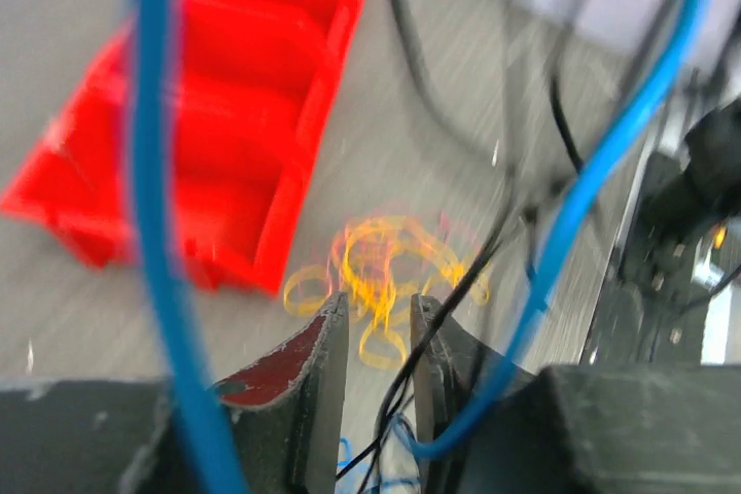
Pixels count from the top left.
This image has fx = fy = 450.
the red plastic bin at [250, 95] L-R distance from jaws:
14 cm left.
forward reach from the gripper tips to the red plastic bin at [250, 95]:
33 cm.
